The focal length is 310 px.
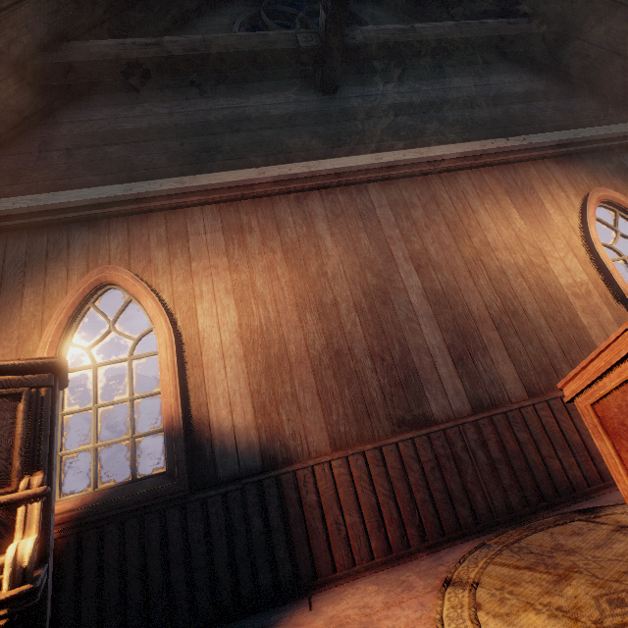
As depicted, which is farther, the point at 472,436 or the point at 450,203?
the point at 450,203

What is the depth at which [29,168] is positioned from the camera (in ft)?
12.1

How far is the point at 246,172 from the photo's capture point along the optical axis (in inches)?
147

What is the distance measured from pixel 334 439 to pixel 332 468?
24 cm

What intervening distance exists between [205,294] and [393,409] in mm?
2175

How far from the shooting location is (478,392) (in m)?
3.05

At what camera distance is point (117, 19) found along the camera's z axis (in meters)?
4.10

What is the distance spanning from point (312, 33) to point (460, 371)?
4.59 m

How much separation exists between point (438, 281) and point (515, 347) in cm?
104

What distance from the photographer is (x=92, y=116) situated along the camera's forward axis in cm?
407

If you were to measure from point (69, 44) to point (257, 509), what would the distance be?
5.46 meters

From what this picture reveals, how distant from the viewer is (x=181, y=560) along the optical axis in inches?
93.0

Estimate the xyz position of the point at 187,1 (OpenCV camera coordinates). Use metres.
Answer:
(-1.91, -4.74, 4.76)

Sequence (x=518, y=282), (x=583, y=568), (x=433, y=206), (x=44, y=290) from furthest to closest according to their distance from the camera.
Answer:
(x=433, y=206), (x=518, y=282), (x=44, y=290), (x=583, y=568)

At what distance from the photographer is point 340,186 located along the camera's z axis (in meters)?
3.89

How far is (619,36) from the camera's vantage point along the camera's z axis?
176 inches

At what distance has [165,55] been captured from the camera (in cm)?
376

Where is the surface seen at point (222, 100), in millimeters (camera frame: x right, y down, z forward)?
(-1275, -2966, 4363)

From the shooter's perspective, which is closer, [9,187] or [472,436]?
[472,436]

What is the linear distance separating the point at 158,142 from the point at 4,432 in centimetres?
365

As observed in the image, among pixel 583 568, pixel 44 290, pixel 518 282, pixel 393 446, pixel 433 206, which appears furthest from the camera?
pixel 433 206

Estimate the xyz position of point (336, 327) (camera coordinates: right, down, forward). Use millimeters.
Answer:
(225, 135, 3197)

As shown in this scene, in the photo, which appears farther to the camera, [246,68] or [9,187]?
[246,68]
